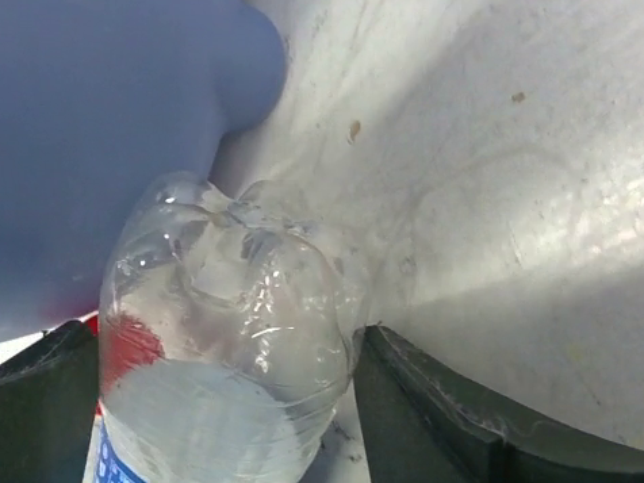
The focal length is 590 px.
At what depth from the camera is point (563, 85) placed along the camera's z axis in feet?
0.399

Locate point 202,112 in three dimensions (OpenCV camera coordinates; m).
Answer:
(-0.031, -0.033, 0.149)

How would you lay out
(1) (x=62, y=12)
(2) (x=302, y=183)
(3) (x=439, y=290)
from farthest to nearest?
(2) (x=302, y=183)
(3) (x=439, y=290)
(1) (x=62, y=12)

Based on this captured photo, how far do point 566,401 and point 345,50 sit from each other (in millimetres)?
98

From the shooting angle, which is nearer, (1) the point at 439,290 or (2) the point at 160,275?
(2) the point at 160,275

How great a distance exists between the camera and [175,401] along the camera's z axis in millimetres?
117

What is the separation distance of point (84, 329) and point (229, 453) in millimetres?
44

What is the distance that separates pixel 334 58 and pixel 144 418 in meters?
0.103

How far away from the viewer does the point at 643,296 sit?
4.48 inches

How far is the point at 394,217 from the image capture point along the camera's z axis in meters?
0.149

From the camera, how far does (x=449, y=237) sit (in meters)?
0.139

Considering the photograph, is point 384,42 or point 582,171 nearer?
point 582,171

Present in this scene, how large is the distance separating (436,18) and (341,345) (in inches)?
3.03

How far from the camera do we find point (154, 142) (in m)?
0.141

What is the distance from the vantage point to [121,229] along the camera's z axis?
0.146 meters

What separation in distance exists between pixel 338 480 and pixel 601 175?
0.104 metres

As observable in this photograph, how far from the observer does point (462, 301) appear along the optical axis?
0.138 meters

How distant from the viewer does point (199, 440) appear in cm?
11.8

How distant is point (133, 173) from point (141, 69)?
25 mm

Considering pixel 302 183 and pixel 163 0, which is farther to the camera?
pixel 302 183

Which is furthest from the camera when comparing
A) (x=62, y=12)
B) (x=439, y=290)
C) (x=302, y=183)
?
(x=302, y=183)

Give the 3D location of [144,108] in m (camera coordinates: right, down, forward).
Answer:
(-0.042, -0.031, 0.134)

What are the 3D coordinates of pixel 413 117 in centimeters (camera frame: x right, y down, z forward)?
(2.1, -2.9, 14.4)
